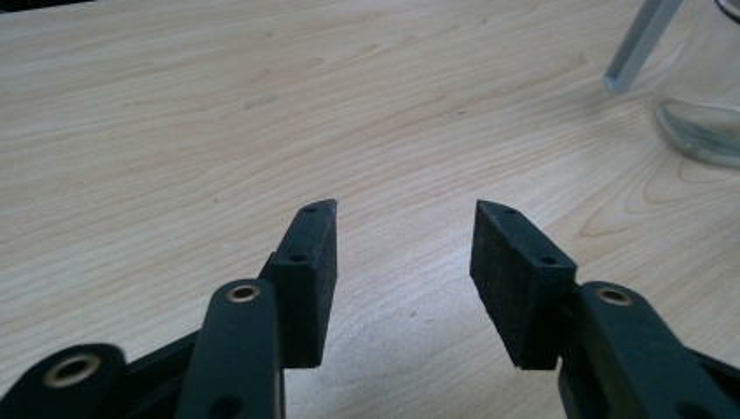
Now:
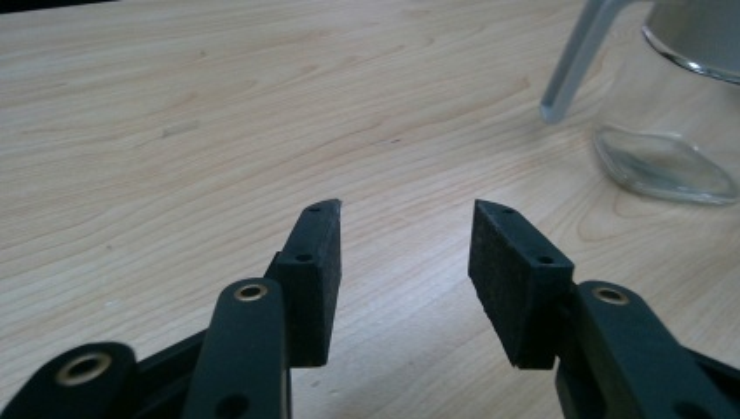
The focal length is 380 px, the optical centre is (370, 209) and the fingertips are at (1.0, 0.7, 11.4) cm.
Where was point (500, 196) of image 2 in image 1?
[564, 162]
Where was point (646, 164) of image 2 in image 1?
[712, 134]
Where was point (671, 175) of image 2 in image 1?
[737, 143]
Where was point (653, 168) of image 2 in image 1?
[719, 137]
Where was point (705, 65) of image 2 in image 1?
out of view
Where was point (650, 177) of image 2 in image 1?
[715, 145]
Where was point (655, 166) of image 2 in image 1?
[721, 135]
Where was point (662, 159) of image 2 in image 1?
[729, 128]
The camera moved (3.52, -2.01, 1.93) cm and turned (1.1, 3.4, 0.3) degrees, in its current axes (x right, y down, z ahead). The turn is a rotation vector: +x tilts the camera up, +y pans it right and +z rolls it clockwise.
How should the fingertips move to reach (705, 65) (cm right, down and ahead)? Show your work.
Same point in image 1: out of view, so can't triangulate
Depth by eye ≈ 22.7 cm
Right of the camera ≈ 20.2 cm
Down from the camera ≈ -8.7 cm
From the fingertips = (right, down, depth) - fingertips = (20.2, -8.7, 22.7) - (1.0, 0.7, 11.4) = (19.2, -9.4, 11.3) cm
If I closed now, would that point be between the fingertips? no
